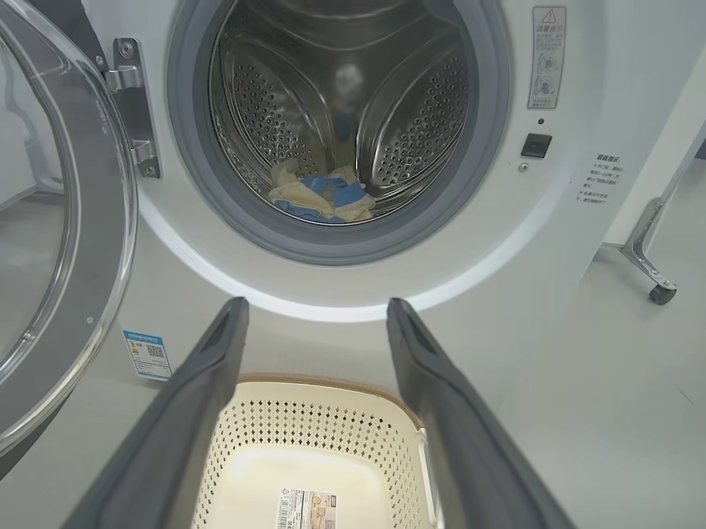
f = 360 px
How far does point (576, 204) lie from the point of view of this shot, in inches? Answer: 14.1 in.
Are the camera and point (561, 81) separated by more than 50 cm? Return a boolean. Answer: False
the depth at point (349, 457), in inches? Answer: 21.1 in.
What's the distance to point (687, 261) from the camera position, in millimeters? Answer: 1237 mm.
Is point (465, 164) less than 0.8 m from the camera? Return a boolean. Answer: True
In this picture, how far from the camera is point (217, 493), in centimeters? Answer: 47.6 cm.
